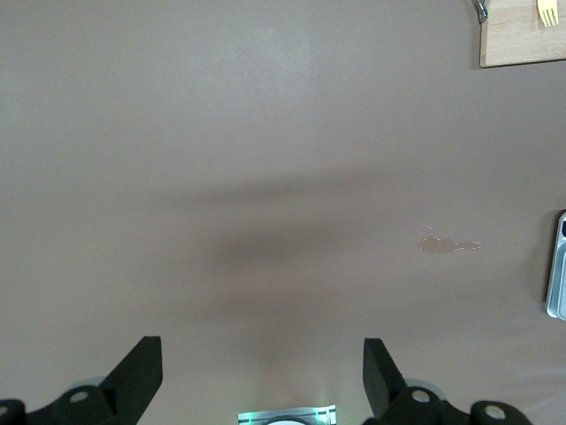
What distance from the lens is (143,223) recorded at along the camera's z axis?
1.820 feet

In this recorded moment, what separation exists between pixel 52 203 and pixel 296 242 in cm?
39.5

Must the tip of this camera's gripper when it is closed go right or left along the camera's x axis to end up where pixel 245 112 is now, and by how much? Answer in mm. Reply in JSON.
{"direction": "left", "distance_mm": 50}

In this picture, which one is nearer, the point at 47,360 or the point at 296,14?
the point at 296,14

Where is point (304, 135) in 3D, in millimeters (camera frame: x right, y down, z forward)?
(29, -123, 525)

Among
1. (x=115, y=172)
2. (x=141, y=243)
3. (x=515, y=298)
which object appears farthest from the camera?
(x=515, y=298)

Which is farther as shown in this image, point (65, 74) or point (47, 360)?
point (47, 360)

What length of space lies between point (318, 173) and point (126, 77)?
316mm

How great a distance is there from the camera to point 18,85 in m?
0.489

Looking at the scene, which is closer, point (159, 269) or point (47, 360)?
point (159, 269)

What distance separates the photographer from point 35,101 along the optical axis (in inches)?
19.53

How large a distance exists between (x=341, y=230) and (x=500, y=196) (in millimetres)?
269

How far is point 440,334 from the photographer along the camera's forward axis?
2.088ft

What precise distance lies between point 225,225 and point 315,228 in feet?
0.481

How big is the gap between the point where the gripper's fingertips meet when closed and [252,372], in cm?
53.6

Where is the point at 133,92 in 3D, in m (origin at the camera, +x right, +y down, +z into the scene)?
(-0.222, -0.181, 0.498)

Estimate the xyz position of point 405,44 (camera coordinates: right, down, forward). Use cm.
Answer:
(17.3, -24.8, 49.3)

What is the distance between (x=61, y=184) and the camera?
0.531 m

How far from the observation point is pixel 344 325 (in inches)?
24.52

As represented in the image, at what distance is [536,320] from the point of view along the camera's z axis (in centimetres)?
63.5

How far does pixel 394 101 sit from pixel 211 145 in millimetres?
285

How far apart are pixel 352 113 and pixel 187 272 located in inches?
14.66

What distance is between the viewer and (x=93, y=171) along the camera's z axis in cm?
52.7

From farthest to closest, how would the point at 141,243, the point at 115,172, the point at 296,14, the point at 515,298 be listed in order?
1. the point at 515,298
2. the point at 141,243
3. the point at 115,172
4. the point at 296,14

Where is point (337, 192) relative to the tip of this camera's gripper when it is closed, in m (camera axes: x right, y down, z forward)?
(0.093, -0.100, 0.388)

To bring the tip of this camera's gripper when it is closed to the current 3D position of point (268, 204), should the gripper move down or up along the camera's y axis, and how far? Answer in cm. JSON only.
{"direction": "up", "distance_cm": 8.1}

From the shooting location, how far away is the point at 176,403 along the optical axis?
2.163 ft
